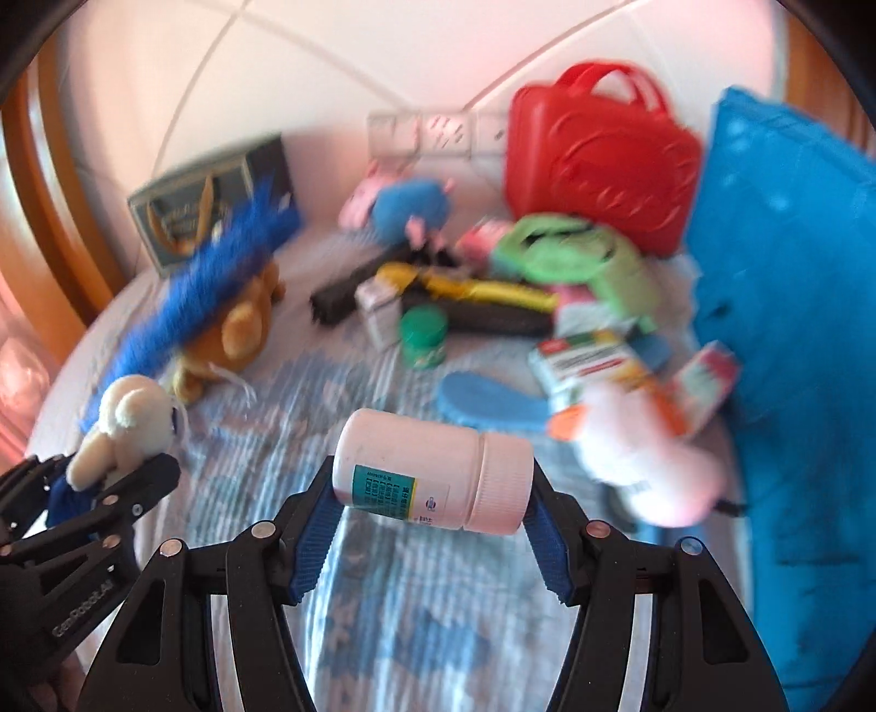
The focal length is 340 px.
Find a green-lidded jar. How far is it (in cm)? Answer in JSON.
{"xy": [424, 325], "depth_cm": 29.5}
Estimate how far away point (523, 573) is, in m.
0.20
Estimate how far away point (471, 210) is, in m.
0.53
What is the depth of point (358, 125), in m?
0.42
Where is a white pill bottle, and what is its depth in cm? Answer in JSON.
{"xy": [442, 475], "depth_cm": 8.8}
